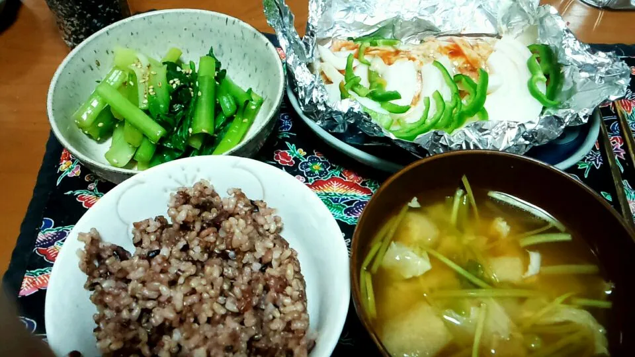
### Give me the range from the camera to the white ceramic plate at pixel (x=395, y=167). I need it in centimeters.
36

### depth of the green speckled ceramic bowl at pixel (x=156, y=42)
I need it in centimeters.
42

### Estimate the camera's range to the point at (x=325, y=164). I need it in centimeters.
40

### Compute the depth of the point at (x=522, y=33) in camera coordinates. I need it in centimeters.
46

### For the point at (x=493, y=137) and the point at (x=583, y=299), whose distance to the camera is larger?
point at (x=493, y=137)

